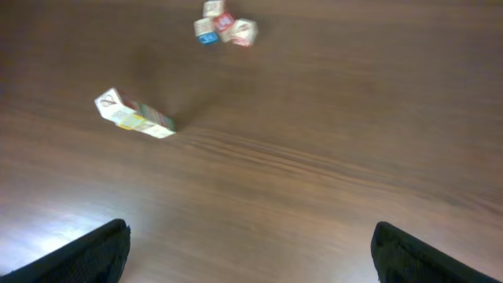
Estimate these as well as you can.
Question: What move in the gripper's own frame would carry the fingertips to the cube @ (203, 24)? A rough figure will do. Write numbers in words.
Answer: Left: three inches / up: three inches / forward: seventeen inches

